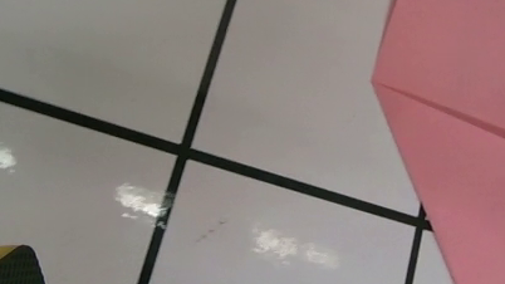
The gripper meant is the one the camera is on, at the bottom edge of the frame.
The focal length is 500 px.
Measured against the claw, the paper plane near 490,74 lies right.
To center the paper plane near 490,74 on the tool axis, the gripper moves 10 centimetres to the right and 2 centimetres down.
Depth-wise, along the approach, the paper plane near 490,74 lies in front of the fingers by 13 centimetres.
